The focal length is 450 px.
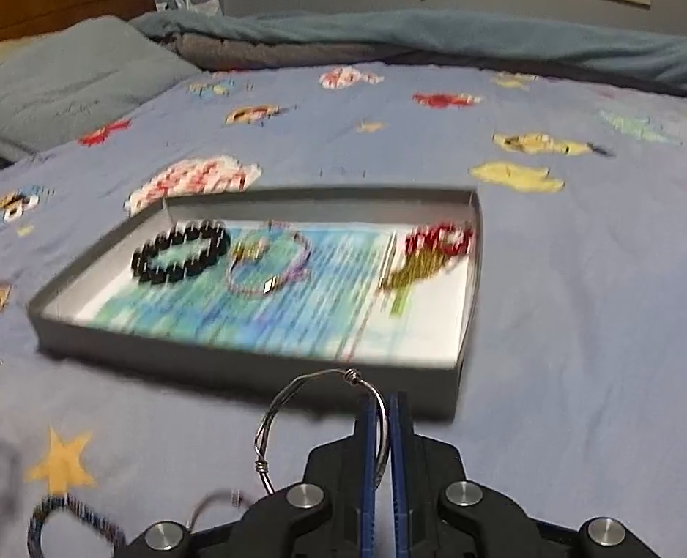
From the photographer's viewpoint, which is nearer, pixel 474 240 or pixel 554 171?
pixel 474 240

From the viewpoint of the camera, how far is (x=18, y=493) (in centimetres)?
17.9

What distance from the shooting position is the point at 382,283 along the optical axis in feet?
0.96

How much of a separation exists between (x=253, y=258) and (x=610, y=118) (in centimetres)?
65.3

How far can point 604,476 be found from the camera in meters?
0.15

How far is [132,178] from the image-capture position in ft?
1.80

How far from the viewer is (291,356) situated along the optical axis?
19.5cm

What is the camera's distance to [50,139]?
2.361 feet

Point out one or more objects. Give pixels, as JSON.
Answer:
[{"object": "thin silver bangle", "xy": [310, 412]}]

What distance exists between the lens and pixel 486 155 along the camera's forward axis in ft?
1.60

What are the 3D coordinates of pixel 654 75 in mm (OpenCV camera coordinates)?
(764, -528, 848)

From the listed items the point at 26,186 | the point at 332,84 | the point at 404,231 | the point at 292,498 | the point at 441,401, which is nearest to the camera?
the point at 292,498

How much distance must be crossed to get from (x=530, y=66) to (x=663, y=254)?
0.90 m

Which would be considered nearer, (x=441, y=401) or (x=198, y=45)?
(x=441, y=401)

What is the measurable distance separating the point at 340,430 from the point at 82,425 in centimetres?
14.8

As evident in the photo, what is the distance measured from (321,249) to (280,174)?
0.19 meters

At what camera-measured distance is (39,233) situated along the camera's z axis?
1.457 feet

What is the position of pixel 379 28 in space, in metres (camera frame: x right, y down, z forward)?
(0.086, -0.675, 1.076)
